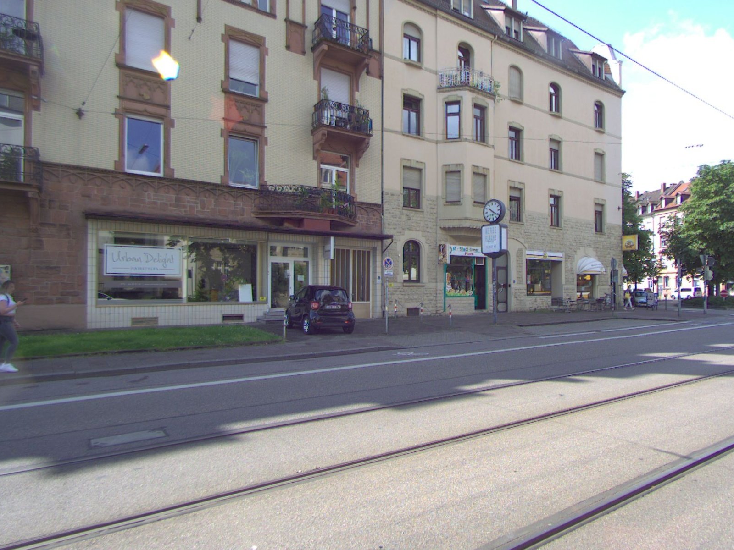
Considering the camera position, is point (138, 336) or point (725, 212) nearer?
point (138, 336)

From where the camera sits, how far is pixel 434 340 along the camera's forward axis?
1387 cm

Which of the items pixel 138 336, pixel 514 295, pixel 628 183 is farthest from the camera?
pixel 628 183

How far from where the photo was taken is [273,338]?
40.7 ft

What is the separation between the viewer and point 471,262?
2482cm

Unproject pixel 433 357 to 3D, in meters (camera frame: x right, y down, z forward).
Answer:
(1.48, 1.74, 9.90)

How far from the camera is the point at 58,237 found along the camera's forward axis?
1451 centimetres

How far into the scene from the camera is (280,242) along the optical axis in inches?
750

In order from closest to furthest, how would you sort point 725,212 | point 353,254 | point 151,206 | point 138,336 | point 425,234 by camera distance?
point 138,336 → point 151,206 → point 353,254 → point 425,234 → point 725,212

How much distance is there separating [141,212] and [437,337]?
33.9 ft

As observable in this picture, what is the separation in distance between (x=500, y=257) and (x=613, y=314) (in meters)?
6.72

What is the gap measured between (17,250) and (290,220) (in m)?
8.74

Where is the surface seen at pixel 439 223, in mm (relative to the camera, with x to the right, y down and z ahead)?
(3674, -2497, 22782)

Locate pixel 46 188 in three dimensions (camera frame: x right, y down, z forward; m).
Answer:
(-9.91, -2.59, 14.33)

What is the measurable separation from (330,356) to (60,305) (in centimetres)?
960

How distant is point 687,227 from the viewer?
1737 inches

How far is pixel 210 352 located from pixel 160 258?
6934mm

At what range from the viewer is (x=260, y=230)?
17960mm

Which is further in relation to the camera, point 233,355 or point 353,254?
point 353,254

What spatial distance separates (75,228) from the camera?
14.7 meters

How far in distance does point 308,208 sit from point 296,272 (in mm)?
2832

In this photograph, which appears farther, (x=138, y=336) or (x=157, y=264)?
(x=157, y=264)

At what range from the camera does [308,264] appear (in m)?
19.7
